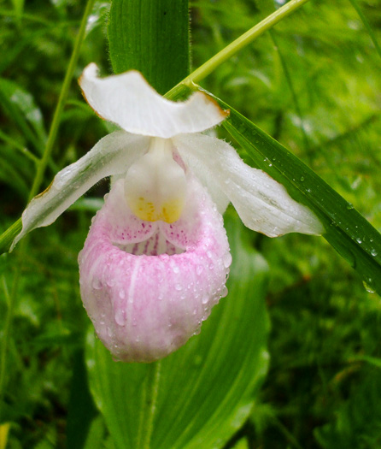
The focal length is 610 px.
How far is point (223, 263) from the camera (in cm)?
16.4
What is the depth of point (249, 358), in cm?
22.6
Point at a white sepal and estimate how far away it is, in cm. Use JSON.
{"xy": [146, 105], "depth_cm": 13.6}
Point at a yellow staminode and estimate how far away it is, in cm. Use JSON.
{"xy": [156, 184], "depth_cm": 17.8}
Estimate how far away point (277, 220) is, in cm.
16.9
